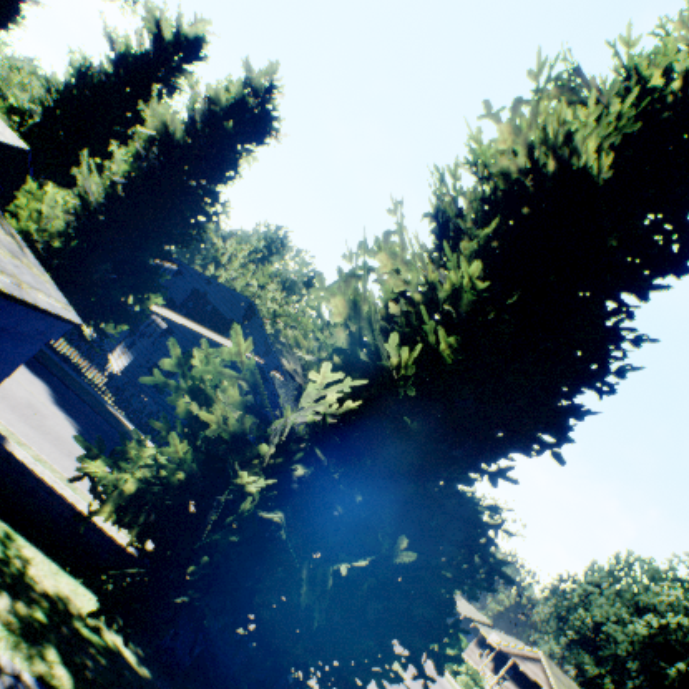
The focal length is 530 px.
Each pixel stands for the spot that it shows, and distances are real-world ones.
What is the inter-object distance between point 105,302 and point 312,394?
18.9 meters

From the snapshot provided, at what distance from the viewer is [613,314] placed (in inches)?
332

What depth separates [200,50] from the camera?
1909 inches

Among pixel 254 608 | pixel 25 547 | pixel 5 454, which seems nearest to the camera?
pixel 254 608

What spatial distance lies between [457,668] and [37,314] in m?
44.8

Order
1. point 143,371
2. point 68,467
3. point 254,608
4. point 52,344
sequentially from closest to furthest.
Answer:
point 254,608, point 68,467, point 52,344, point 143,371

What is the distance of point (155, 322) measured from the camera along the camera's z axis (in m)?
30.0

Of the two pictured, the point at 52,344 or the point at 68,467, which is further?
the point at 52,344

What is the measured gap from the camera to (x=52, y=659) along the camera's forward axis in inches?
255

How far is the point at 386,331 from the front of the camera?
9120 mm

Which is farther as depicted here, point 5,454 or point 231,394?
point 5,454

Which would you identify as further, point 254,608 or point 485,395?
point 485,395

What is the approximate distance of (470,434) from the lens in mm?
8754

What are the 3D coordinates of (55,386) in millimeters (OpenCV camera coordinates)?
(-10399, 1602, 19094)

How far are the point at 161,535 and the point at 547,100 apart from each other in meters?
9.20

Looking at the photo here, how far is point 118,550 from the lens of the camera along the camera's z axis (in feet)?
30.6

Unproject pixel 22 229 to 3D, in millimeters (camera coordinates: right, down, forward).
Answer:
(-12399, -4245, 21195)

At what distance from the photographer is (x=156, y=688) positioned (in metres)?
7.68

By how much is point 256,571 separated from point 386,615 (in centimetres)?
315

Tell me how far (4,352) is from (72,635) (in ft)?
14.7

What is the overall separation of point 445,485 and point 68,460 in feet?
34.7

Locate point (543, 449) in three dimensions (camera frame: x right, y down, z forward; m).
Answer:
(3.18, 1.71, 8.34)

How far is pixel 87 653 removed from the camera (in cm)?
713
